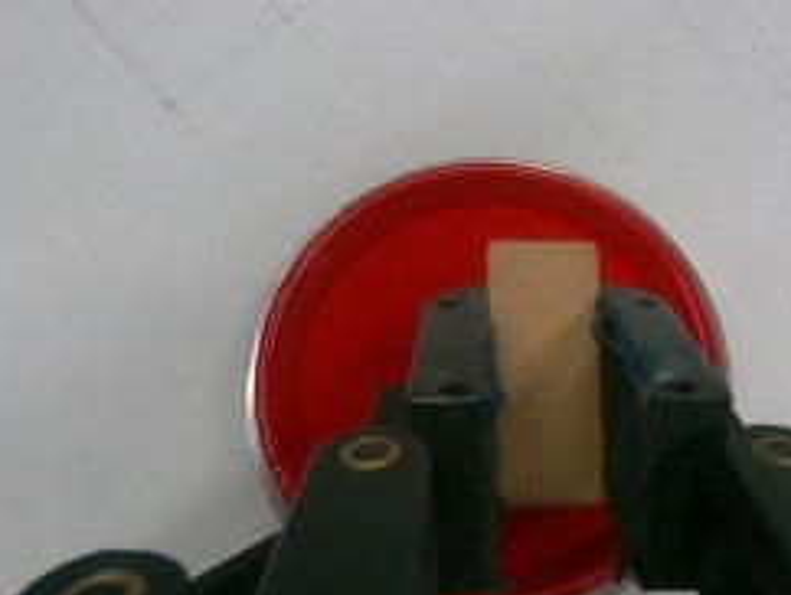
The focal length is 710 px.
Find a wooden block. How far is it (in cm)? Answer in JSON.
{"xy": [544, 272], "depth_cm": 10.2}
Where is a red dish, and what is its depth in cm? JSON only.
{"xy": [393, 253], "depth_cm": 12.3}
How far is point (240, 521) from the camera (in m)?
0.126
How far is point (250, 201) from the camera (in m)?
0.139
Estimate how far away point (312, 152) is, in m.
0.141
